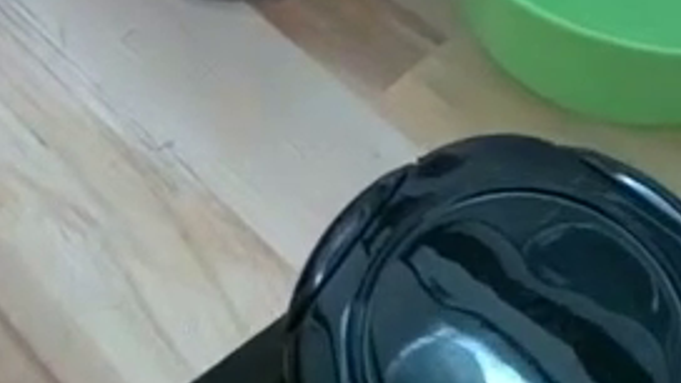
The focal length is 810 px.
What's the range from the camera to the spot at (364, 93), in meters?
0.21 meters.
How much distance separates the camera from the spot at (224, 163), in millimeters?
209 millimeters.
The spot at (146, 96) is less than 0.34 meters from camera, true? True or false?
True.
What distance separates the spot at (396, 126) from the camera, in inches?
8 inches.
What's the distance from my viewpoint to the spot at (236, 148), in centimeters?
21 centimeters.
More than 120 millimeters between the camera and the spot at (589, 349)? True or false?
False.
